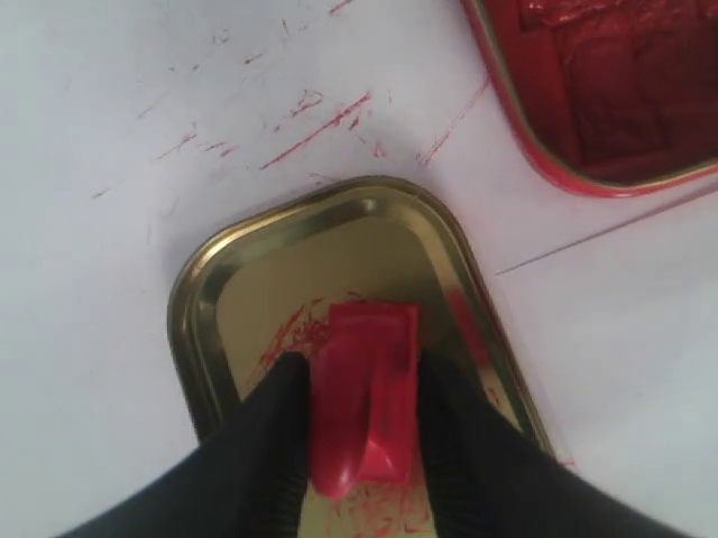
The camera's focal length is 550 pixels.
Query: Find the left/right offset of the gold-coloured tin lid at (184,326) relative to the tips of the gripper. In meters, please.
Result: 0.052 m left.
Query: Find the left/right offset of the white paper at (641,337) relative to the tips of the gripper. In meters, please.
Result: 0.072 m right.
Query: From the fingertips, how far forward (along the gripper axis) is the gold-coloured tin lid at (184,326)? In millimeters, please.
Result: 40 mm.
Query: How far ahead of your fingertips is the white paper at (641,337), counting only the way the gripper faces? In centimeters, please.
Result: That'd be 2.7 cm.
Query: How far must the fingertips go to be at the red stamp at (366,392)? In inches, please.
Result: I'd put it at 0.5 in.
